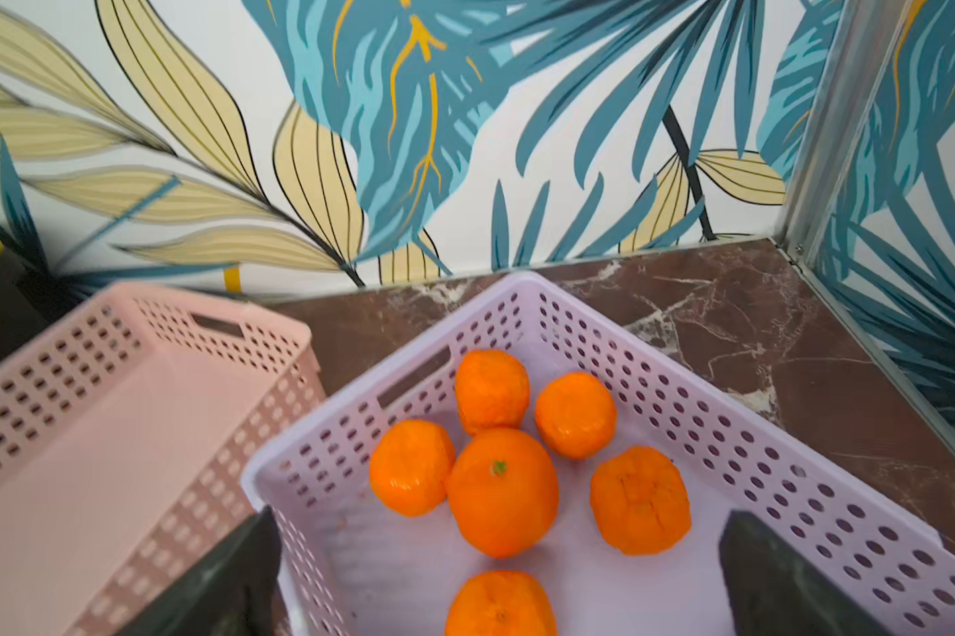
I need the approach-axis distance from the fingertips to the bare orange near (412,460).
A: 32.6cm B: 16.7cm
B: 16.7cm
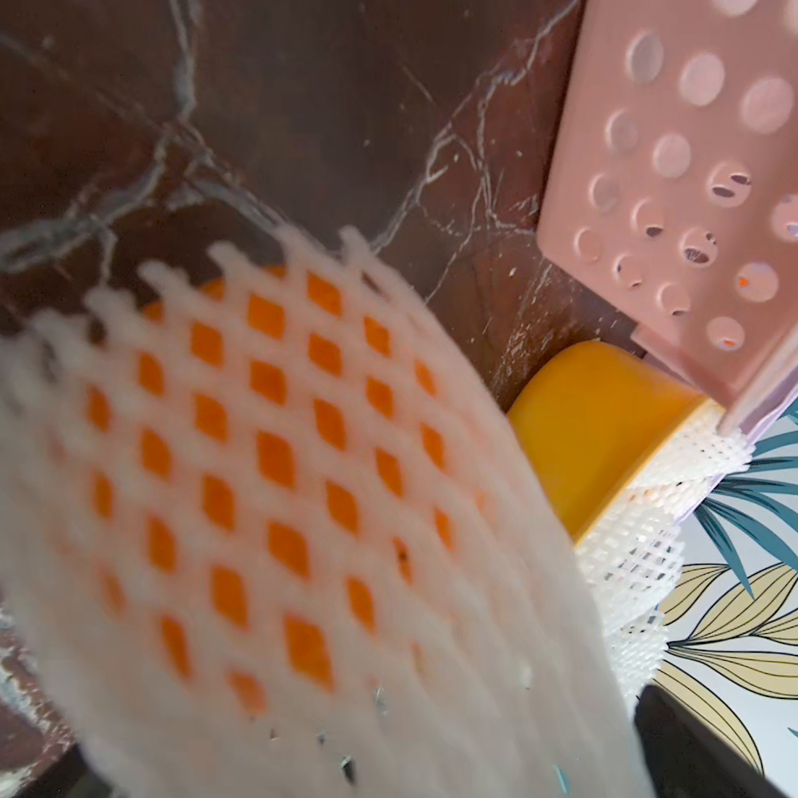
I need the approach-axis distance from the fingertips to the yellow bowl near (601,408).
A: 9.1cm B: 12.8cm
B: 12.8cm
